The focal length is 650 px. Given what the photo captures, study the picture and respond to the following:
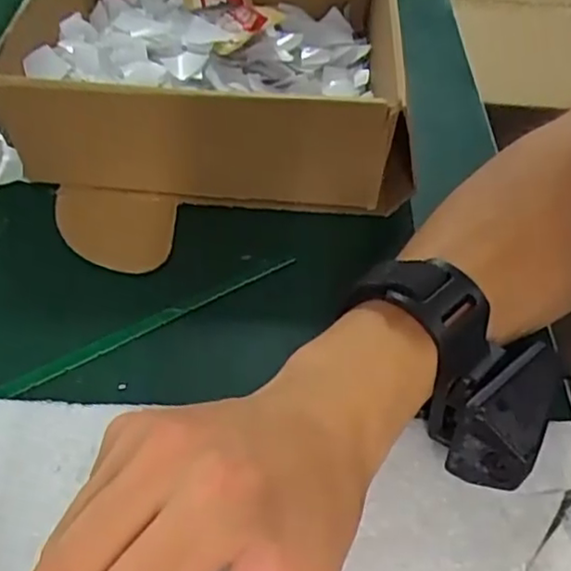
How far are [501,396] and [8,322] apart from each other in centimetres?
23.5

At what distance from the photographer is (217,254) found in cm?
34.5

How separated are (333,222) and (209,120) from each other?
0.093 metres

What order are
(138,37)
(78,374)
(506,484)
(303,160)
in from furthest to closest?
(138,37), (303,160), (78,374), (506,484)

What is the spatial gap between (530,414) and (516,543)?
0.051m

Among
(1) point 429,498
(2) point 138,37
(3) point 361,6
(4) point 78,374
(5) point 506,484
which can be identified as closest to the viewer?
(5) point 506,484

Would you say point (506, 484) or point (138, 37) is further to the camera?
point (138, 37)

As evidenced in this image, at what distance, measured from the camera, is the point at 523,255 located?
0.283 metres

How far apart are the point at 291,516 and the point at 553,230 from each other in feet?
0.593

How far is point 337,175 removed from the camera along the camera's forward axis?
1.137ft

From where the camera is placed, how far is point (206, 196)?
367 mm

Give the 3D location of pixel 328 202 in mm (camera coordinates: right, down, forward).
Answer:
(24, -47, 364)

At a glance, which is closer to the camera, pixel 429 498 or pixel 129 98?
pixel 429 498

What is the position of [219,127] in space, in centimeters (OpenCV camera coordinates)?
(-3.3, -7.9, 32.3)

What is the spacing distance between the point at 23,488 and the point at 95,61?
0.831ft

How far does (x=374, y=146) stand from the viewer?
0.329 m

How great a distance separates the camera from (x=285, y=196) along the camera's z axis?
1.188ft

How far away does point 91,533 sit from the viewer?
165 millimetres

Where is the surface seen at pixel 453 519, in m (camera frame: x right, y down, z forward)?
(0.066, 0.092, 0.253)

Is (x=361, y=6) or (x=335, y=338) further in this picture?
(x=361, y=6)

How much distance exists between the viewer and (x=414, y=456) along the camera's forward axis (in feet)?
0.885

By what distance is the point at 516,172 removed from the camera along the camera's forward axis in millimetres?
313
